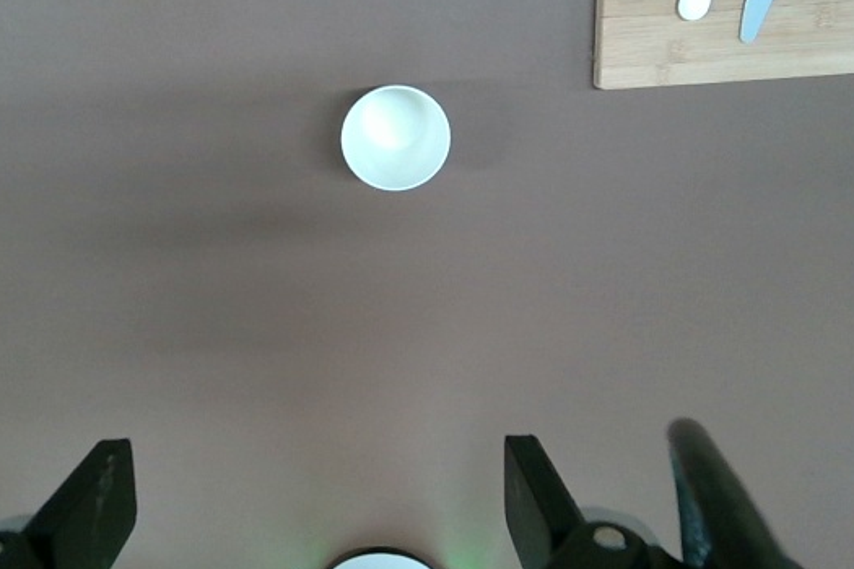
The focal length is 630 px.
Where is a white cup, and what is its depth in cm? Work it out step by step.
Position in the image: (394, 129)
Opposite edges: (342, 138), (449, 138)
Apparent size = 449 - 342 = 107 px
True size ~ 7.8 cm
Distance = focal length * true size / apparent size = 630 * 7.8 / 107 = 45.9 cm
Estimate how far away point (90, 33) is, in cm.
50.5
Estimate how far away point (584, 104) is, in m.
0.51
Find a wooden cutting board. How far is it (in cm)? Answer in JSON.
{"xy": [820, 23], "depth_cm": 47.8}
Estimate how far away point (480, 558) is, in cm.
67.6
